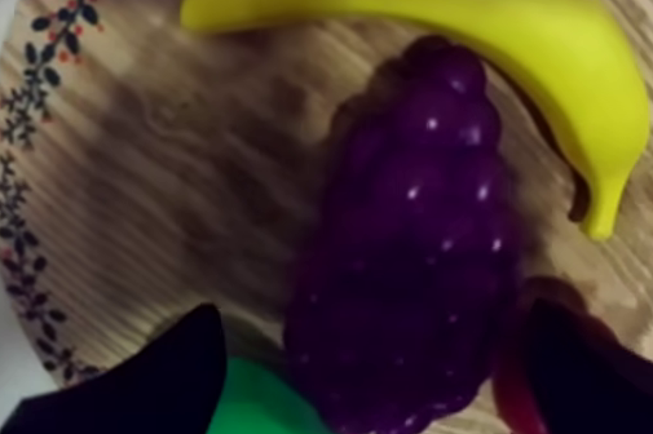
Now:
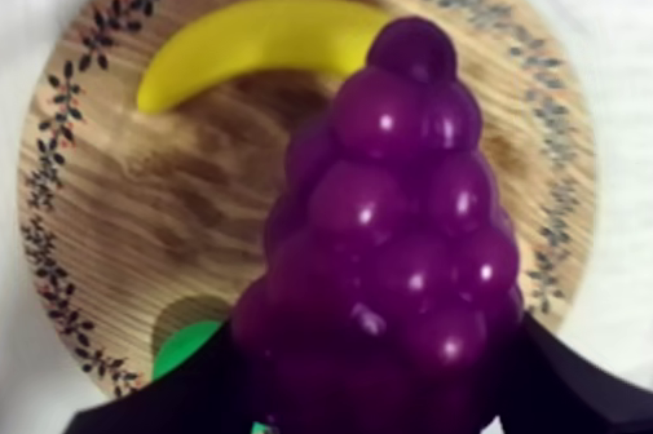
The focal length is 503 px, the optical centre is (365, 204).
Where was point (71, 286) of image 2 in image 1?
[42, 260]
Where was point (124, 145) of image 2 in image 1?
[154, 76]
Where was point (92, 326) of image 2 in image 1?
[63, 317]
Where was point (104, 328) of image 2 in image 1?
[78, 324]
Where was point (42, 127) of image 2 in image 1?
[36, 25]
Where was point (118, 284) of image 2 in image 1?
[107, 273]
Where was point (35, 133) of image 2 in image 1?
[26, 33]
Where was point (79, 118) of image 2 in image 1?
[94, 22]
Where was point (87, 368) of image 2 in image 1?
[49, 366]
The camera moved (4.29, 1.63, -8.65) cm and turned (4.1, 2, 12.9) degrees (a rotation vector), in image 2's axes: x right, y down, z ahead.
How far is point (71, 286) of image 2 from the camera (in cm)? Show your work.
In image 1: (42, 260)
Lens distortion: too large to triangulate
Depth ≈ 24.8 cm
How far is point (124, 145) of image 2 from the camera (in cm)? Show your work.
In image 1: (154, 76)
Lens distortion: too large to triangulate
Depth ≈ 23.8 cm
